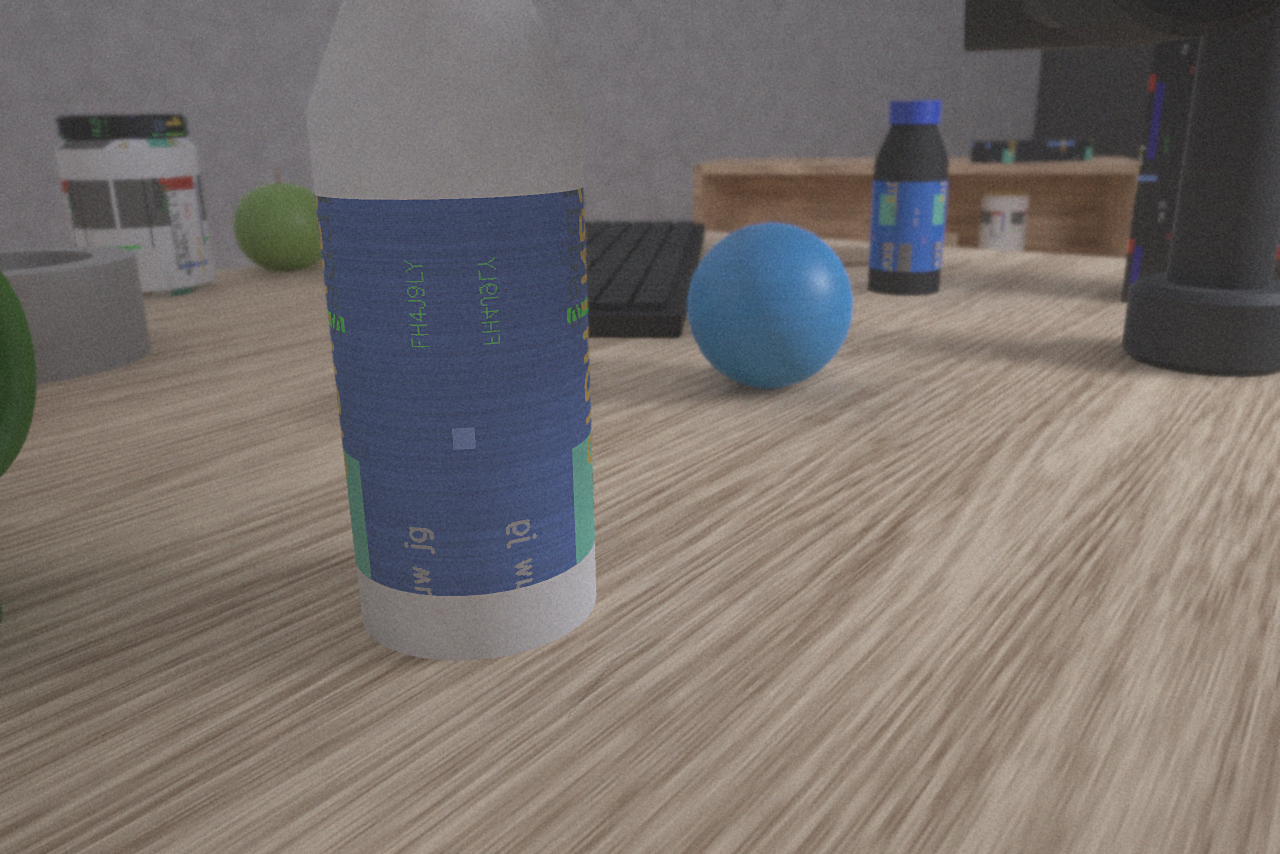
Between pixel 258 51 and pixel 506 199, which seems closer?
pixel 506 199

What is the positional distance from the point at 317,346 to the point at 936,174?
0.369m

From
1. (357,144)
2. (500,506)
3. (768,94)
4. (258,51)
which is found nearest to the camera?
(357,144)

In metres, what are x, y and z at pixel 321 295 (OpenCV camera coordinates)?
(-0.208, -0.086, 0.641)

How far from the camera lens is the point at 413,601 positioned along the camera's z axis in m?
0.203

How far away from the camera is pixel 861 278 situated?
2.212 feet

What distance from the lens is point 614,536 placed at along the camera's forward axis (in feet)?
0.871

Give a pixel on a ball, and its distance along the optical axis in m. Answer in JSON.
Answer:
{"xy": [770, 305], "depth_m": 0.368}

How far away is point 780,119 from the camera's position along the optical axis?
3627mm

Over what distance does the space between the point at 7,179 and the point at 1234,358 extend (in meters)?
2.922

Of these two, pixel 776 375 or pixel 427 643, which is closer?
pixel 427 643

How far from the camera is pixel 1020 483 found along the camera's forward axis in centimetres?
29.9

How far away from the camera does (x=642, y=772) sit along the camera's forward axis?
0.557 ft

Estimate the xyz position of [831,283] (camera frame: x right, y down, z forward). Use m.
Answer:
(0.073, -0.055, 0.375)

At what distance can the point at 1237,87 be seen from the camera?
1.287 ft

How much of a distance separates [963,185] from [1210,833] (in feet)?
6.027

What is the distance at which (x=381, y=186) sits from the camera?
6.99 inches
